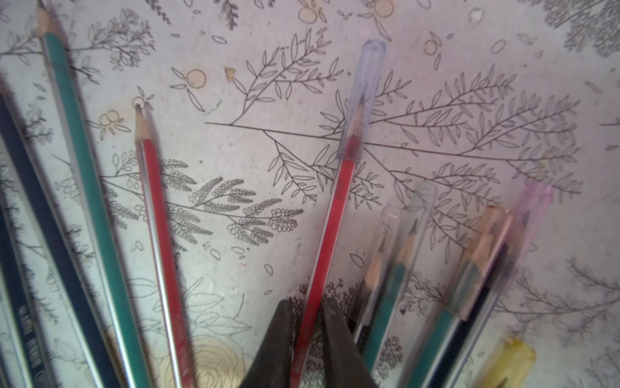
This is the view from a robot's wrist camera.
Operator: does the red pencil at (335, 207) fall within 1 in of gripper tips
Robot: no
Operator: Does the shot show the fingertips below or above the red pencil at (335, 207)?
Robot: below
